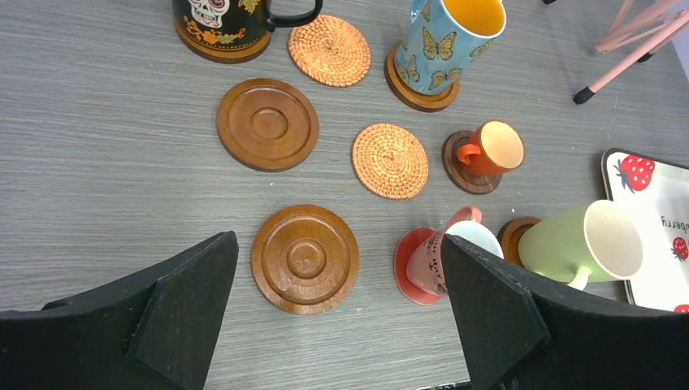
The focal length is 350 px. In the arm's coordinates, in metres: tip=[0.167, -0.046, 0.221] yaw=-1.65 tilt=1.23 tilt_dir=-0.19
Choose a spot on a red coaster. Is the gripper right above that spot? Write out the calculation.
Red coaster: pixel (408, 241)
Where the gripper would land: (276, 283)
Offset right in the image ≈ 0.144 m
Offset up in the image ≈ 0.051 m
Image right, in the arm's axes = (cos(yaw), sin(yaw)) = (cos(-1.65), sin(-1.65)) = (-0.079, -0.997)
Image up, in the arm's axes = (-sin(yaw), cos(yaw)) = (0.997, -0.079)
Move = offset right * image right + offset up * image up = 0.144 * (-0.079, -0.997) + 0.051 * (0.997, -0.079) = (0.039, -0.148) m
Target = tip + move = (0.167, -0.046) + (0.039, -0.148) = (0.206, -0.194) m
Distance to move = sqrt(0.039^2 + (-0.148)^2) = 0.153 m
Lined up (within 0.02 m)? 0.153 >= 0.02, so no
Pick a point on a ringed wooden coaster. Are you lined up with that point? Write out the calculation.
Ringed wooden coaster: pixel (305, 253)
Where the gripper would land: (276, 283)
Offset right in the image ≈ 0.027 m
Offset up in the image ≈ 0.030 m
Image right, in the arm's axes = (cos(yaw), sin(yaw)) = (cos(-1.65), sin(-1.65)) = (-0.079, -0.997)
Image up, in the arm's axes = (-sin(yaw), cos(yaw)) = (0.997, -0.079)
Move = offset right * image right + offset up * image up = 0.027 * (-0.079, -0.997) + 0.030 * (0.997, -0.079) = (0.028, -0.029) m
Target = tip + move = (0.167, -0.046) + (0.028, -0.029) = (0.195, -0.075) m
Distance to move = sqrt(0.028^2 + (-0.029)^2) = 0.040 m
Lined up (within 0.02 m)? 0.040 >= 0.02, so no
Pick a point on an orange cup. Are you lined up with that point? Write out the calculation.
Orange cup: pixel (491, 154)
Where the gripper would land: (276, 283)
Offset right in the image ≈ 0.225 m
Offset up in the image ≈ 0.144 m
Image right, in the arm's axes = (cos(yaw), sin(yaw)) = (cos(-1.65), sin(-1.65)) = (-0.079, -0.997)
Image up, in the arm's axes = (-sin(yaw), cos(yaw)) = (0.997, -0.079)
Move = offset right * image right + offset up * image up = 0.225 * (-0.079, -0.997) + 0.144 * (0.997, -0.079) = (0.126, -0.236) m
Target = tip + move = (0.167, -0.046) + (0.126, -0.236) = (0.293, -0.282) m
Distance to move = sqrt(0.126^2 + (-0.236)^2) = 0.268 m
Lined up (within 0.02 m)? 0.268 >= 0.02, so no
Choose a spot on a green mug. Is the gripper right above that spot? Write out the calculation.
Green mug: pixel (580, 248)
Where the gripper would land: (276, 283)
Offset right in the image ≈ 0.282 m
Offset up in the image ≈ 0.033 m
Image right, in the arm's axes = (cos(yaw), sin(yaw)) = (cos(-1.65), sin(-1.65)) = (-0.079, -0.997)
Image up, in the arm's axes = (-sin(yaw), cos(yaw)) = (0.997, -0.079)
Move = offset right * image right + offset up * image up = 0.282 * (-0.079, -0.997) + 0.033 * (0.997, -0.079) = (0.011, -0.284) m
Target = tip + move = (0.167, -0.046) + (0.011, -0.284) = (0.178, -0.330) m
Distance to move = sqrt(0.011^2 + (-0.284)^2) = 0.284 m
Lined up (within 0.02 m)? 0.284 >= 0.02, so no
